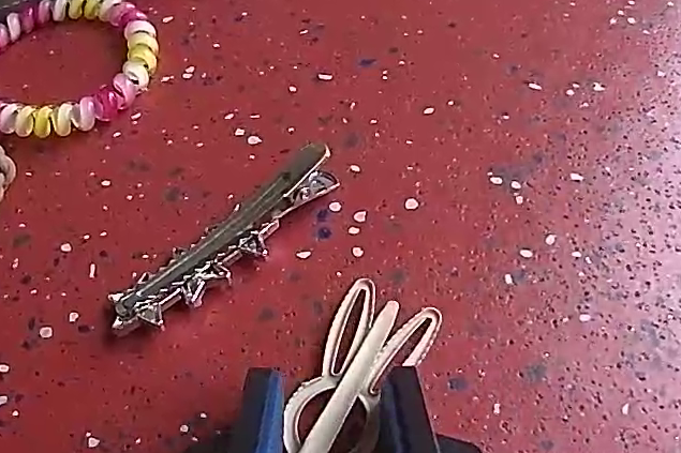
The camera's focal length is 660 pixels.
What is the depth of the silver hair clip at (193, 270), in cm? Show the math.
True size ≈ 6.4 cm
Opposite edges: (113, 333), (324, 170)
Size in pixels = sqrt((324 - 113)^2 + (333 - 170)^2) = 267 px
Distance from the camera = focal length * true size / size in pixels = 660 * 6.4 / 267 = 15.8 cm
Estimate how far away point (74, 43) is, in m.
0.204
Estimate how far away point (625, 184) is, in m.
0.161
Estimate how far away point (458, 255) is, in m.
0.152
